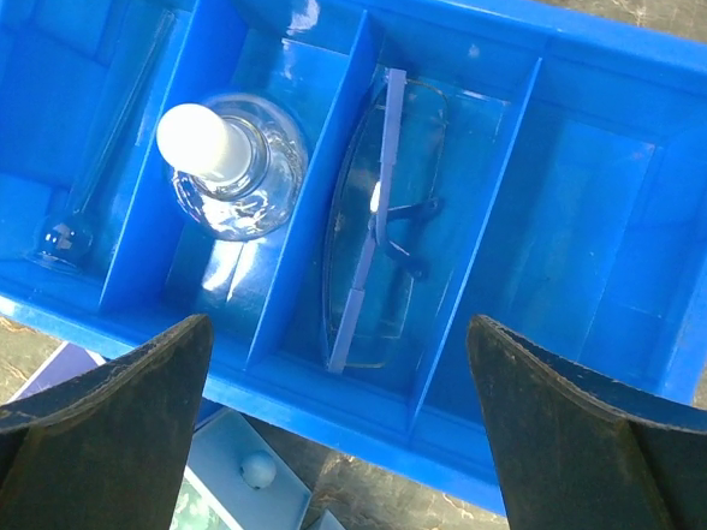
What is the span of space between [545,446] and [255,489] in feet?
0.619

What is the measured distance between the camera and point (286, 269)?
0.766 ft

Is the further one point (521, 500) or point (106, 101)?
point (106, 101)

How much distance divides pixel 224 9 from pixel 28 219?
0.539ft

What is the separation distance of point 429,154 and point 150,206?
0.156m

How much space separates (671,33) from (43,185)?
36.7cm

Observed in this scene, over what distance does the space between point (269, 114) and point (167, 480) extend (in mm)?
170

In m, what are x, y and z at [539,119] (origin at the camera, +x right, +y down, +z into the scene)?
(0.103, -0.081, 0.262)

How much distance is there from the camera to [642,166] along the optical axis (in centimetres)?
25.6

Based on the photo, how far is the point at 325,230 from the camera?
272mm

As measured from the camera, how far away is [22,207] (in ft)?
0.857

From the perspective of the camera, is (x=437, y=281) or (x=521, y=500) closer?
(x=521, y=500)

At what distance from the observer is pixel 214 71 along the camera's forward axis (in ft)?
0.849

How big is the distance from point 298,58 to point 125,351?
19.0cm

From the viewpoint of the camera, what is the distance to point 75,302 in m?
0.233

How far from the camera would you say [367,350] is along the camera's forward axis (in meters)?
0.272

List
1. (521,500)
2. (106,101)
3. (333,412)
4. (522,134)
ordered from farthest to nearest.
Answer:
(106,101) > (522,134) > (333,412) > (521,500)

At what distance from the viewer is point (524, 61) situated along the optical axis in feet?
0.704

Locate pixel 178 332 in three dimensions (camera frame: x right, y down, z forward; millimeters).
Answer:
(-48, 18, 128)

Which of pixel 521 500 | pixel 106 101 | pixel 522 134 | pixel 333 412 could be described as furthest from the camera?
pixel 106 101

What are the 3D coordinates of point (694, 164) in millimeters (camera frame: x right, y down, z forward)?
(152, -45, 211)

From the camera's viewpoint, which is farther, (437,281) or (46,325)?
(437,281)

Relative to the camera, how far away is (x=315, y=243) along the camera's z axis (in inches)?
10.55
